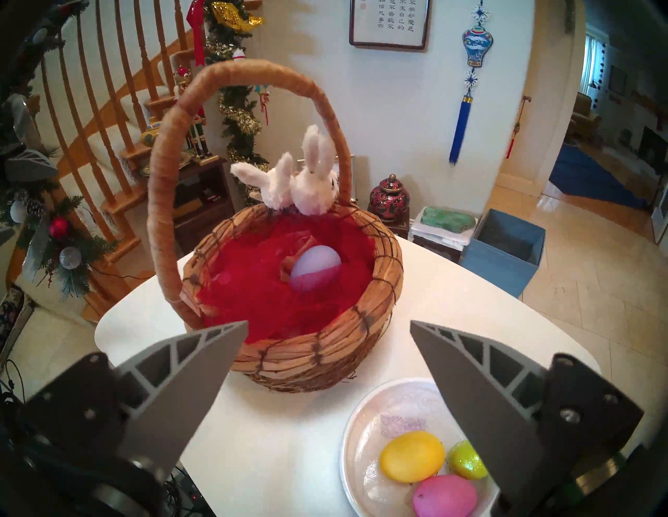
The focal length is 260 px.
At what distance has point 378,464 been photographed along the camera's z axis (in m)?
0.205

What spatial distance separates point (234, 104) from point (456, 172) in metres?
1.150

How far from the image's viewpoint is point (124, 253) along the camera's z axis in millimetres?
1118

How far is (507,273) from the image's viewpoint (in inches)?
44.60

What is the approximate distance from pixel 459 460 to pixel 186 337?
233mm

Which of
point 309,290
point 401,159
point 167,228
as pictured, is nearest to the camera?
point 167,228

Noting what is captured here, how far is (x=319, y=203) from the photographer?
299 mm

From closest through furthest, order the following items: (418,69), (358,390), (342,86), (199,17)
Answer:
(358,390), (199,17), (418,69), (342,86)

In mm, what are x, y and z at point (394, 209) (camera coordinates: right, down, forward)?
(340, -246, 1325)

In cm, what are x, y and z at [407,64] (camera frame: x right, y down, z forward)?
(37.3, -91.9, 110.0)

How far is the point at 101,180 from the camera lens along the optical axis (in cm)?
99.6

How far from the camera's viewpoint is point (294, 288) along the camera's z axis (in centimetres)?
22.6

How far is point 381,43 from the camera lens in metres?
1.053

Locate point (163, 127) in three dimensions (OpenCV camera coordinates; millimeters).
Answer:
(-84, -65, 115)

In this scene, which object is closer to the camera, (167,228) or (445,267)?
(167,228)

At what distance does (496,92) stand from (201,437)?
1.496 m

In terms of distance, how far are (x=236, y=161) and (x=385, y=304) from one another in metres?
1.227

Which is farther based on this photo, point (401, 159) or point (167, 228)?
point (401, 159)

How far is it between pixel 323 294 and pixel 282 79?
0.553 feet

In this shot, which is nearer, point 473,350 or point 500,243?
point 473,350

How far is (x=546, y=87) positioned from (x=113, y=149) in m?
2.951

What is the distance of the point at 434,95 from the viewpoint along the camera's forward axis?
3.745 ft

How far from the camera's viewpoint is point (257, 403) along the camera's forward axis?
262 millimetres
